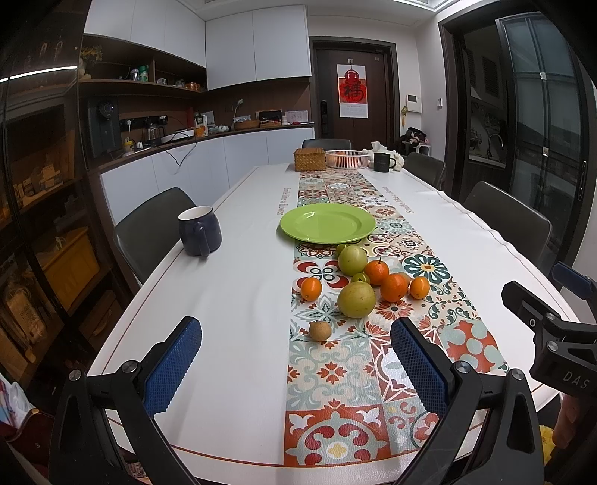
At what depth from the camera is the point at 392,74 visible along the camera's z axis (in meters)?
1.758

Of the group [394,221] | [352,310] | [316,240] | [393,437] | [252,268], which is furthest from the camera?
[394,221]

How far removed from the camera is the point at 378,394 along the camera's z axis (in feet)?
0.636

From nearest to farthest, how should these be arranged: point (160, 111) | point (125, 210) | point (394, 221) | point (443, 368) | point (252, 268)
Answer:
point (443, 368) < point (252, 268) < point (394, 221) < point (125, 210) < point (160, 111)

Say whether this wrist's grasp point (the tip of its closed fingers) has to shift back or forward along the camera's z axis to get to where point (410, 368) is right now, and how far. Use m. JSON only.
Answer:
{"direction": "back", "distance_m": 0.048}

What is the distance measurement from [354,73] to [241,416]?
2.857m

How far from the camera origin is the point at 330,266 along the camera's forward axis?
397 mm

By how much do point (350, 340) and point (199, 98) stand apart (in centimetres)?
268.8

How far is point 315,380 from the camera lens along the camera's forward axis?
0.717ft

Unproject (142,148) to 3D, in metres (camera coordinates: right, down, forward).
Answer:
(-0.994, -0.685, 1.128)

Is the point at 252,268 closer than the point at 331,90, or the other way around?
the point at 252,268

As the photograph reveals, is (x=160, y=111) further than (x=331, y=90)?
No

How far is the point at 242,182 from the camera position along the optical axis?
3.257 ft

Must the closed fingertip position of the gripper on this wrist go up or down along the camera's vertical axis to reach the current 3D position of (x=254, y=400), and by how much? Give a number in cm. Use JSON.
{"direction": "down", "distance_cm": 11.7}

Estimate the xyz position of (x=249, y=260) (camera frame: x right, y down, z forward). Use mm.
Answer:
(-89, 12, 430)

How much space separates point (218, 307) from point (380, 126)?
2685 millimetres

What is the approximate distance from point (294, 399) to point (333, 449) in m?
0.067

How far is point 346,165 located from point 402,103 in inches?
66.10

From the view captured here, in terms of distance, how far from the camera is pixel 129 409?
0.041 m

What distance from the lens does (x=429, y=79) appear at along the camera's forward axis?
153.2 centimetres

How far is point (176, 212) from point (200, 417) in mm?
571

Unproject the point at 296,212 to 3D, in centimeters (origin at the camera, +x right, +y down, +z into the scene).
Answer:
(0.1, -10.2, 56.9)

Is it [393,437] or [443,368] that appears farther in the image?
[393,437]

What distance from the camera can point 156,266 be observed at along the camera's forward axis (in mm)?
461

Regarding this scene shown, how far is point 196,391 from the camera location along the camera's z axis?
0.205 m

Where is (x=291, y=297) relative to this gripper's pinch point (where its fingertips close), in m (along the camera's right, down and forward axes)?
(-0.006, 0.029, 0.206)

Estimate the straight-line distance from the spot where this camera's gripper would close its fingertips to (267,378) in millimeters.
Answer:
141
